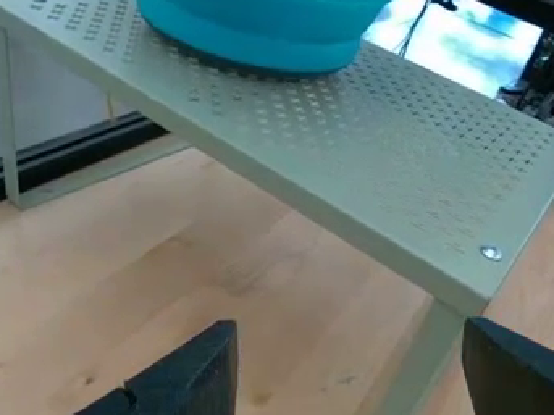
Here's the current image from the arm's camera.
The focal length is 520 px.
Report the depth value at the surface at [338, 141]. Use millimetres. Roughly is fine.
261 millimeters
how far apart the surface at [338, 141] and the surface at [495, 233]
Use millimetres. Roughly is fine.
87 millimeters
Depth of the surface at [495, 233] from the viewer in millimetres? Roughly is fine.
222 millimeters
